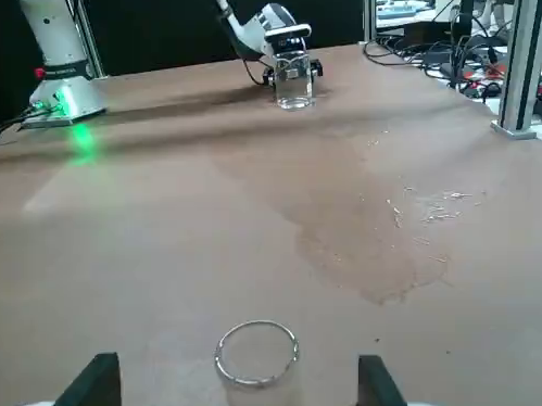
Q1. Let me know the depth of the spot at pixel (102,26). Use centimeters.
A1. 171.9 centimeters

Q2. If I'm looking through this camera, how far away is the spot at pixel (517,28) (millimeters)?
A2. 658 millimeters

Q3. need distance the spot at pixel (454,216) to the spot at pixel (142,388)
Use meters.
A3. 0.398 meters

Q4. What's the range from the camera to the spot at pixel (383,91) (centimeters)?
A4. 106.3 centimeters

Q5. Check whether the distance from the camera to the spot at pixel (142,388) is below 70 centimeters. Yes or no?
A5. yes

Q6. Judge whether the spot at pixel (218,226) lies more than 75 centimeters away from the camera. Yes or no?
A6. no

